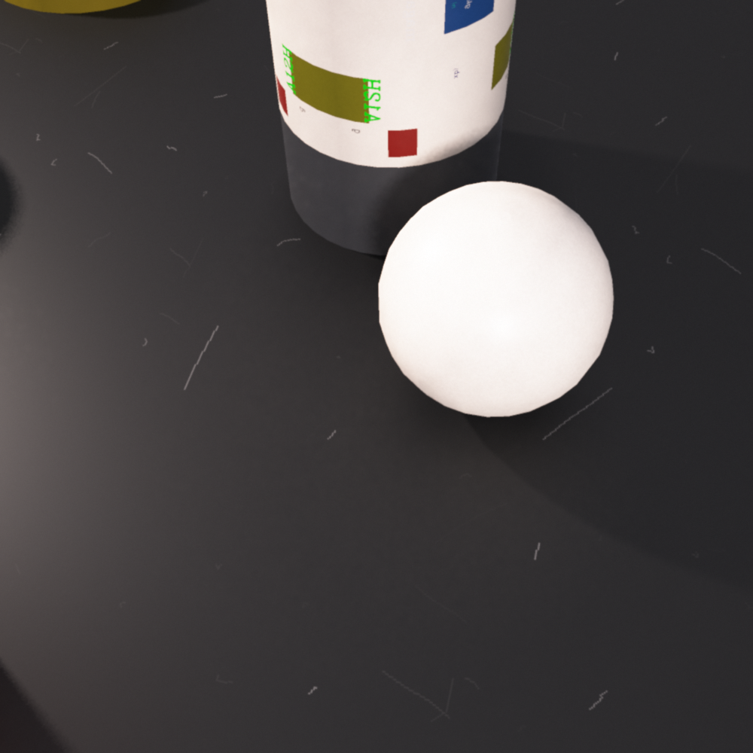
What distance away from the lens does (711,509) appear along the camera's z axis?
275 mm

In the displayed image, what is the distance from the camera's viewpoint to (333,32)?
0.27 metres

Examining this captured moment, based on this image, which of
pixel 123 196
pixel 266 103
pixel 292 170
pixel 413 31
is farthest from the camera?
pixel 266 103

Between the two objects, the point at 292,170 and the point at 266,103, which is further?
the point at 266,103

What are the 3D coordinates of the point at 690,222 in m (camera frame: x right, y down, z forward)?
(0.111, -0.054, 0.342)

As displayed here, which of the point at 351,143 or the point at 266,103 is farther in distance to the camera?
the point at 266,103

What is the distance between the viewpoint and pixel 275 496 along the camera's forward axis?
0.919 ft

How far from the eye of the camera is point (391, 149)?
0.30 metres

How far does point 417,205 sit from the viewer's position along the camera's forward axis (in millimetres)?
317

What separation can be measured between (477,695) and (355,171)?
0.16 m

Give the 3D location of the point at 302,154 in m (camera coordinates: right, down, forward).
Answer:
(-0.024, -0.073, 0.317)

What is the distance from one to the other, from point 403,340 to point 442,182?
74mm

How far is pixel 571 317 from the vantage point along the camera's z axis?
0.25m

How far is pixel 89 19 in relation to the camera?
0.42 meters

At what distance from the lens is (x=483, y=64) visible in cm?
28.5

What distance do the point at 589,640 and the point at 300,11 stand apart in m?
0.19

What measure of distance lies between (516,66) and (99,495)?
24.1 centimetres
